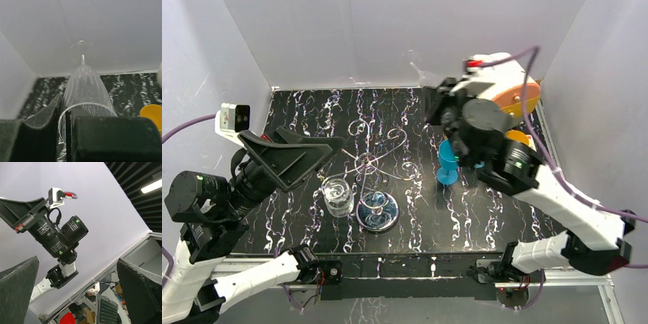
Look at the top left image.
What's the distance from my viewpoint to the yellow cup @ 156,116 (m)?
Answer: 0.44m.
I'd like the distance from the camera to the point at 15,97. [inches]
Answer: 33in.
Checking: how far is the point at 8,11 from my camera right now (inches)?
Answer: 26in.
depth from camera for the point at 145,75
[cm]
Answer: 73cm.
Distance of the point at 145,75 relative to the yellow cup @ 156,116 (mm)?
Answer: 331mm.
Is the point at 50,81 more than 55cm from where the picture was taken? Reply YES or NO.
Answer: YES.
